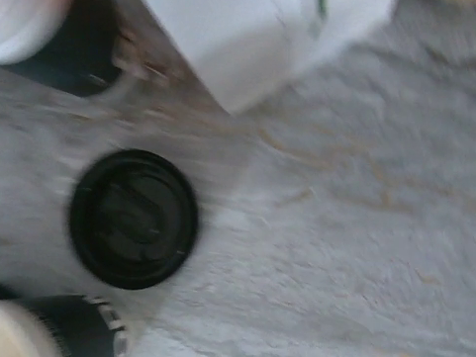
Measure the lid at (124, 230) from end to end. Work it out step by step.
Actual size ≈ 8.8 cm
Edges: (94, 273), (173, 165)
Apparent size = √((173 − 94)² + (273 − 165)²) = 134 px
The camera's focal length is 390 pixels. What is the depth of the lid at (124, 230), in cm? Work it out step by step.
Distance = focal length × actual size ÷ apparent size = 390 × 8.8 ÷ 134 = 25.6 cm
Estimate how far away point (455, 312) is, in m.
0.217
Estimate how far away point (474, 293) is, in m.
0.214
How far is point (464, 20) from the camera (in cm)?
21.4
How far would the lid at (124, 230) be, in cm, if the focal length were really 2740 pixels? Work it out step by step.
Distance = focal length × actual size ÷ apparent size = 2740 × 8.8 ÷ 134 = 179.9 cm
